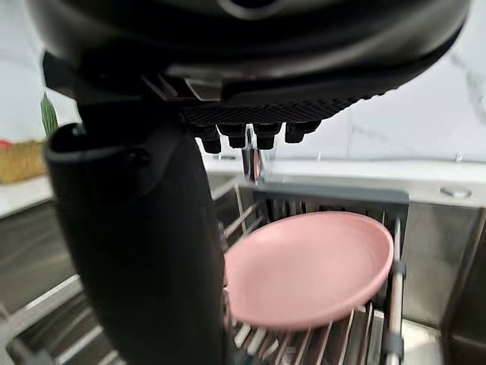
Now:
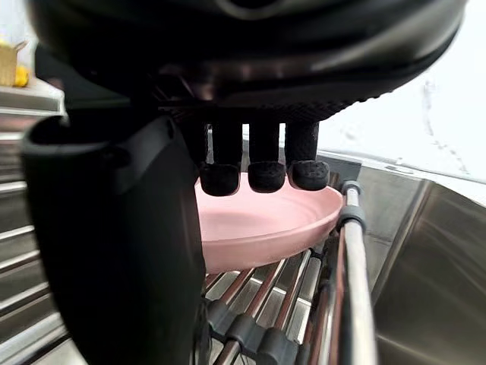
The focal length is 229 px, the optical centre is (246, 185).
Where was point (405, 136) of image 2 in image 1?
[468, 131]
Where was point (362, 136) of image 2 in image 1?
[418, 140]
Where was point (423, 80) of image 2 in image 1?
[475, 68]
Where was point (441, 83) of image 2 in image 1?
out of view
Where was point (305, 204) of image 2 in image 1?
[373, 267]
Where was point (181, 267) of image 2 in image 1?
on the gripper
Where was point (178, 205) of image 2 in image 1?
on the gripper
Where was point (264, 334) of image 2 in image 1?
out of view
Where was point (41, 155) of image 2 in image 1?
on the gripper
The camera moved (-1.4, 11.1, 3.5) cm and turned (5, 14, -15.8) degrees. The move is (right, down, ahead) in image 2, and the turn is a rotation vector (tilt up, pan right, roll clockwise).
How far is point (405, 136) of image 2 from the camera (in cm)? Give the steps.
Same point in image 1: (468, 131)
Lens distortion: small
Corrected for the turn = (468, 131) rotated by (-5, -14, 15.8) degrees = (381, 203)
Parallax in y = 203 − 136 = 67 px
Pixels from centre = 203 − 185 = 18 px
Depth = (focal length × move down − pixels from centre × move ahead) / parallax = (229 × 11.1 − 18 × 3.5) / 67 = (2541.9 − 63) / 67 = 2478.9 / 67 = 37.0 cm
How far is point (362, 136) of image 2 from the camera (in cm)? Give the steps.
Same point in image 1: (418, 140)
Lens distortion: small
Corrected for the turn = (418, 140) rotated by (-5, -14, 15.8) degrees = (345, 200)
Parallax in y = 200 − 136 = 64 px
Pixels from centre = 200 − 185 = 15 px
Depth = (focal length × move down − pixels from centre × move ahead) / parallax = (229 × 11.1 − 15 × 3.5) / 64 = (2541.9 − 52.5) / 64 = 2489.4 / 64 = 38.9 cm
